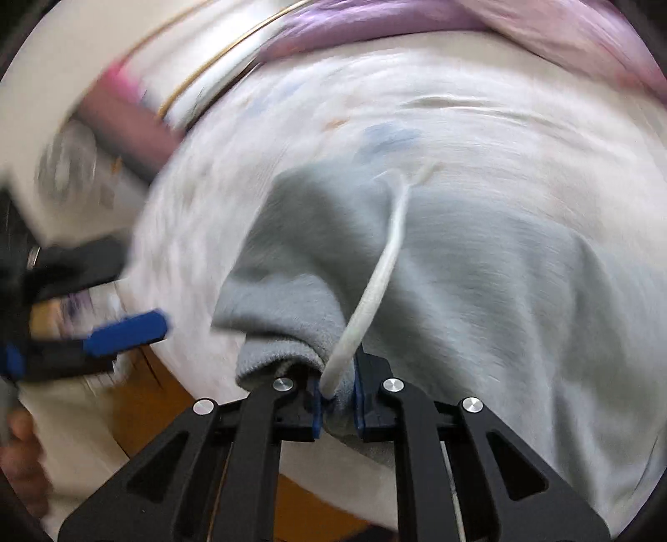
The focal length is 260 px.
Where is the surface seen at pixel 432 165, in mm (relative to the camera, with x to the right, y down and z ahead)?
(94, -102, 213)

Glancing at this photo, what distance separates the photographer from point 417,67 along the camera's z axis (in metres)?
0.310

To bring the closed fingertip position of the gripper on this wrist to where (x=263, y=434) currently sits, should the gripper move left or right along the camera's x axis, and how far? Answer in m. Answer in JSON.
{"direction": "left", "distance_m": 0.020}

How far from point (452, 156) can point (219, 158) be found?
0.456 metres

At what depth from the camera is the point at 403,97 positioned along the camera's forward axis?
286 millimetres

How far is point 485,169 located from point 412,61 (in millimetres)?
323

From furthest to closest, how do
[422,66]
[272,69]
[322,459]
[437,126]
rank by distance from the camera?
[272,69] > [422,66] > [437,126] > [322,459]

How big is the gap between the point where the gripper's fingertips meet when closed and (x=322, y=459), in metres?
0.118

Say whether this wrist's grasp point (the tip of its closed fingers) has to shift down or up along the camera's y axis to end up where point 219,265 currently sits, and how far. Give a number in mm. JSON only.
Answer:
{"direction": "up", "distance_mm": 48}

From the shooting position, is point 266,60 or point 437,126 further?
point 266,60

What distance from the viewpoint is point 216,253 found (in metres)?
0.338

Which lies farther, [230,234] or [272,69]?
[272,69]

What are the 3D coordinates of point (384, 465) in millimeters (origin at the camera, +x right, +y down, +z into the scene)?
(37, 137, 144)

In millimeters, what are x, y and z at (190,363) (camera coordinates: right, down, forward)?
(-185, 115, 280)

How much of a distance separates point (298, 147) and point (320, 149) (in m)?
0.050

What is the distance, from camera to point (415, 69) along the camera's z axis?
1.012ft

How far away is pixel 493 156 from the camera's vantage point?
0.613 ft

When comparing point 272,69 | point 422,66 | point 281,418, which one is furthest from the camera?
point 272,69

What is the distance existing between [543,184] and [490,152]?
6.2 cm

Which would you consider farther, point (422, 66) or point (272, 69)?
point (272, 69)

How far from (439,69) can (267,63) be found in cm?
65.8

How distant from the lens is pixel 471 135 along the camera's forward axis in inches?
8.18

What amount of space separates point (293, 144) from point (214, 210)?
0.553ft

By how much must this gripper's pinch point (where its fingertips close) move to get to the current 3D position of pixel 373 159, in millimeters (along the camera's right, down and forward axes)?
(42, -159, 124)

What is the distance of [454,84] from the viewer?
254mm

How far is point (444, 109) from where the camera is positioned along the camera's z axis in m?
0.241

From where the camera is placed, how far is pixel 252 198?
1.142 feet
